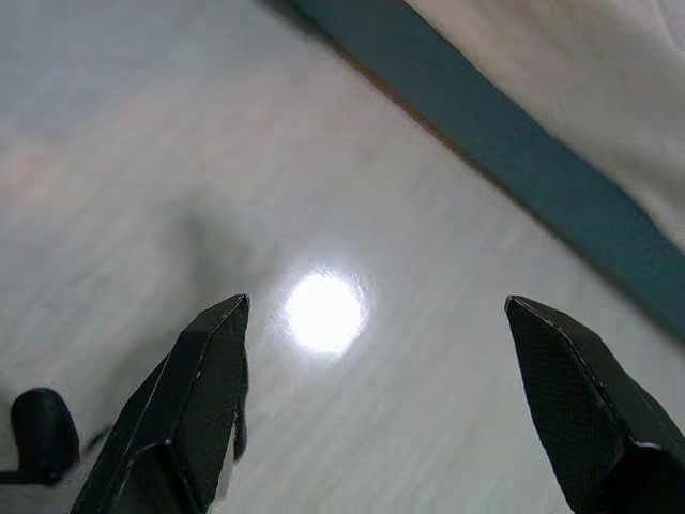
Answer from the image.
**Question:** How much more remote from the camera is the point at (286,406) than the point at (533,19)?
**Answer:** 264 mm

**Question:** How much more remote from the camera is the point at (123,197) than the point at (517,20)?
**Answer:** 248 mm

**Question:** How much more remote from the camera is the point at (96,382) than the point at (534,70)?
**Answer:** 189 mm

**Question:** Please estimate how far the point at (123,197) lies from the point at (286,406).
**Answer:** 386 mm

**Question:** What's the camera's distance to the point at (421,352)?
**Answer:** 685 mm

